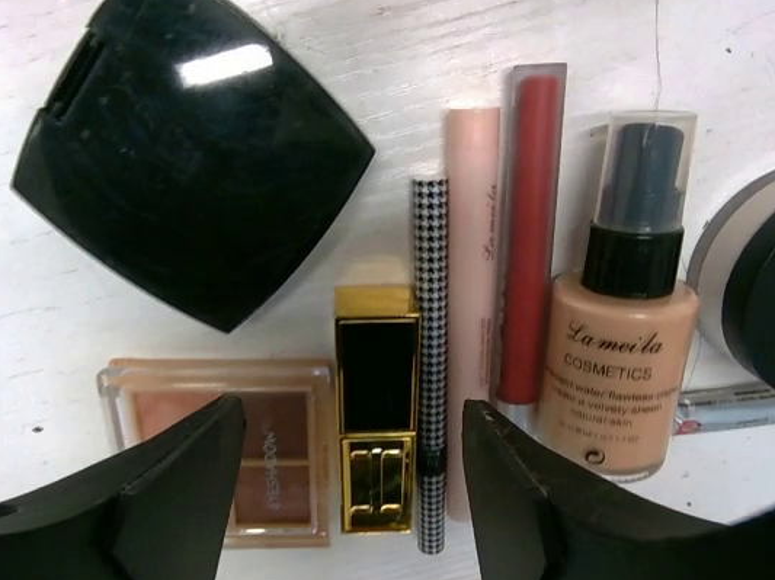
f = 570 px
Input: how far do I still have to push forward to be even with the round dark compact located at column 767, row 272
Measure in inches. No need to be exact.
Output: For the fingertips to be even with the round dark compact located at column 767, row 272, the arm must advance 1 inch.
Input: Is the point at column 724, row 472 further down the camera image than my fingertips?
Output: Yes.
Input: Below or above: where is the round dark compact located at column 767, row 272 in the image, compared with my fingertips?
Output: In the image, the round dark compact located at column 767, row 272 is above the fingertips.
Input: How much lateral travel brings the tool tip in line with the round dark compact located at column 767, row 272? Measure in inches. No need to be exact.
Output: The left/right gap between the gripper fingers and the round dark compact located at column 767, row 272 measures 4 inches right.
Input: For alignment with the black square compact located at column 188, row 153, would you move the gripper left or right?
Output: With the gripper as reference, the black square compact located at column 188, row 153 sits to the left.
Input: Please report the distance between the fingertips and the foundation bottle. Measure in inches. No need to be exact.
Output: The gap between the jaw tips and the foundation bottle is about 3 inches.
